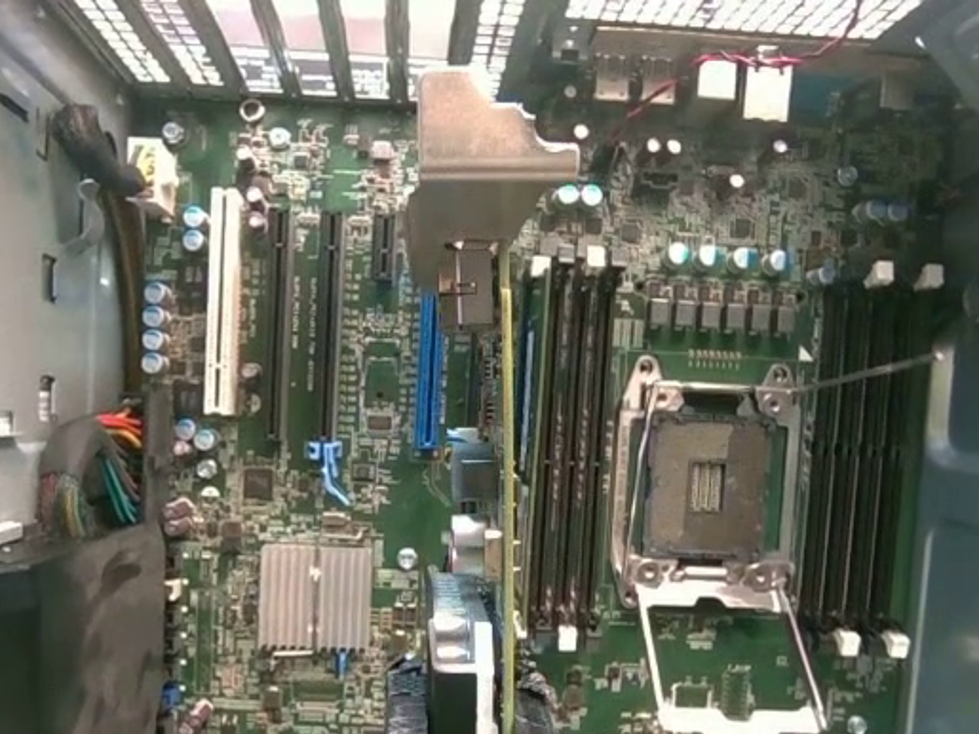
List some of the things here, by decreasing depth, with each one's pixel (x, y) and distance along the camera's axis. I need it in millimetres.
1. metal CPU socket: [708, 476]; 307 mm
2. silver heatsink: [310, 596]; 302 mm
3. multicolored wire bundle: [92, 466]; 244 mm

